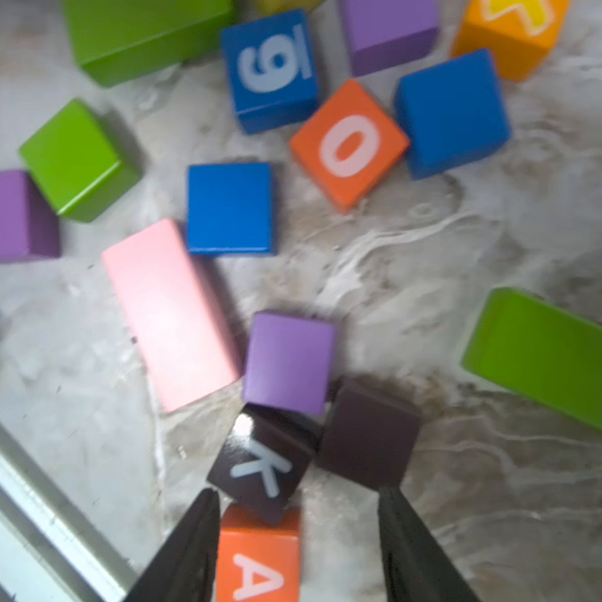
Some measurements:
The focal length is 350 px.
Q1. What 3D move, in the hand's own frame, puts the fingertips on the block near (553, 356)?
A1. 0.080 metres to the right, 0.025 metres up and 0.031 metres forward.

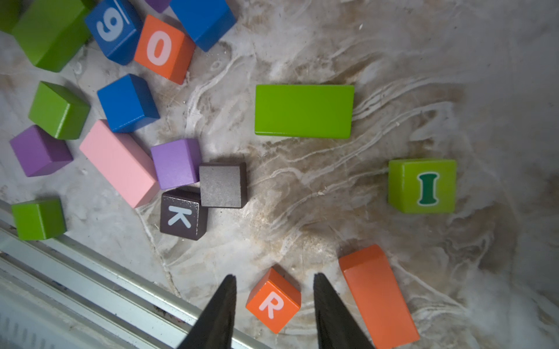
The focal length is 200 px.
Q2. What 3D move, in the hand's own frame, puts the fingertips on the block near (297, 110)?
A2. 0.012 metres to the right, 0.066 metres up and 0.060 metres forward.

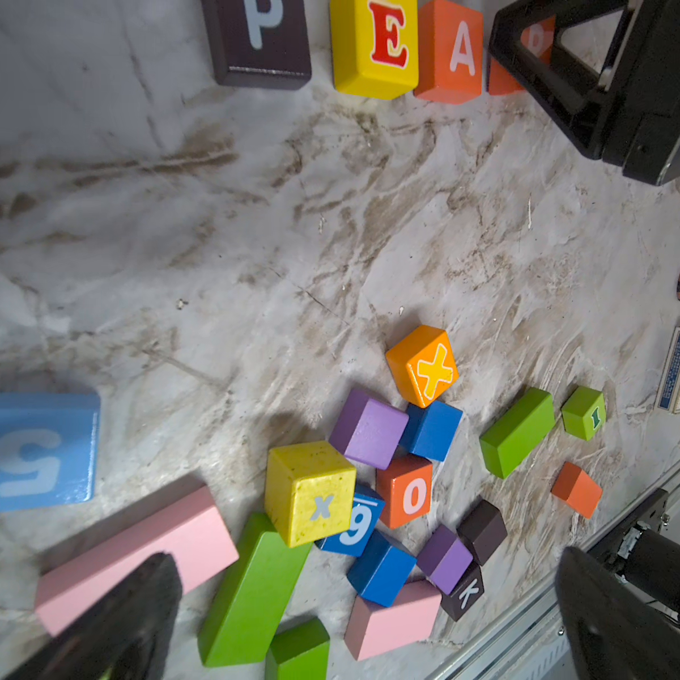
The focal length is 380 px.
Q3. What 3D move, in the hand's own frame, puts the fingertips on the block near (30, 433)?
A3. 0.100 metres to the left, 0.017 metres up and 0.028 metres forward.

